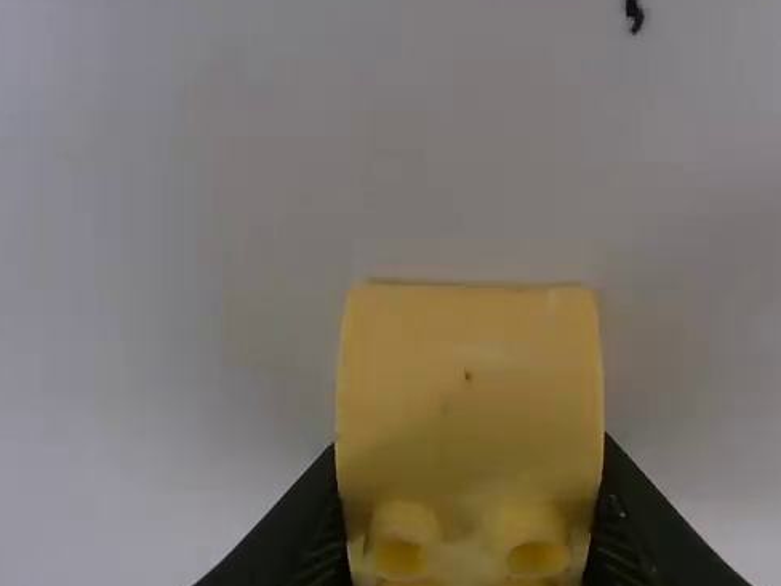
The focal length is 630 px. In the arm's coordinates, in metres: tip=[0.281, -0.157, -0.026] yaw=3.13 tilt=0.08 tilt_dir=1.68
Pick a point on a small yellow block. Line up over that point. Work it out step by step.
Small yellow block: pixel (469, 391)
Going straight down, the gripper lands at: (469, 471)
Error right in the picture ≈ 0.001 m
Error up in the picture ≈ 0.025 m
Picture right, in the arm's axes = (cos(yaw), sin(yaw)) = (cos(3.13), sin(3.13)) = (-1.000, 0.012)
Picture up, in the arm's axes = (-sin(yaw), cos(yaw)) = (-0.012, -1.000)
Move = error right × picture right + error up × picture up = 0.001 × (-1.000, 0.012) + 0.025 × (-0.012, -1.000) = (-0.001, -0.025) m
New position = tip + move = (0.281, -0.157) + (-0.001, -0.025) = (0.280, -0.182) m
Distance to move = √((-0.001)² + (-0.025)²) = 0.025 m
Lined up to begin with (within 0.02 m)? 0.025 ≥ 0.02, so no
